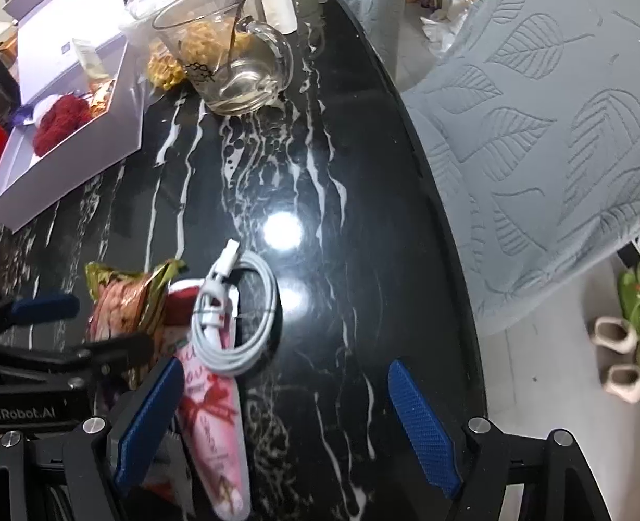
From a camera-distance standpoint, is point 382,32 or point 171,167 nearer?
point 171,167

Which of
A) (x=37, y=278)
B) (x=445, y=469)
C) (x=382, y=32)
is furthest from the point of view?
(x=382, y=32)

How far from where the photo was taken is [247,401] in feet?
0.57

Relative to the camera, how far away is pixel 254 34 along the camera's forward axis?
0.18 m

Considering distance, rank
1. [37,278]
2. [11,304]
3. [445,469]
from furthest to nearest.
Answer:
[37,278], [11,304], [445,469]

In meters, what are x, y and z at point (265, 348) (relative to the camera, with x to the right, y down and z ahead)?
(-0.032, 0.052, 0.183)

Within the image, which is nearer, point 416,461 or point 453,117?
point 416,461

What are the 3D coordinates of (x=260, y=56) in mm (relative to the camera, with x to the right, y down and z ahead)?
(-43, -161, 213)

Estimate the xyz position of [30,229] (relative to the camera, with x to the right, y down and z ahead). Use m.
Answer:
(-0.336, -0.041, 0.261)

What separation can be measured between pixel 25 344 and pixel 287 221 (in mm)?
284

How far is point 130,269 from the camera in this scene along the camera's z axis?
217 mm

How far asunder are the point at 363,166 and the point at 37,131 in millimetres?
392

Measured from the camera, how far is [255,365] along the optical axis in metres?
0.18

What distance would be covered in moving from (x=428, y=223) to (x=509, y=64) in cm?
32.2

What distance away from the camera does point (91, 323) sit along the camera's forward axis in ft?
0.53

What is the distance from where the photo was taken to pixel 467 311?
181 millimetres

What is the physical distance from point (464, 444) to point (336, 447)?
0.11m

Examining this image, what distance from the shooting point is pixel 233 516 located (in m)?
0.14

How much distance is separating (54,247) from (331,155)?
0.28 metres

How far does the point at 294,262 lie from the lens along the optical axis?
0.664 ft

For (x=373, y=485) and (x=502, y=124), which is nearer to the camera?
(x=373, y=485)

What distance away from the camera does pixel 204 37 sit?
0.18m

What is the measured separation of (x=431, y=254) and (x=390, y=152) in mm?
85
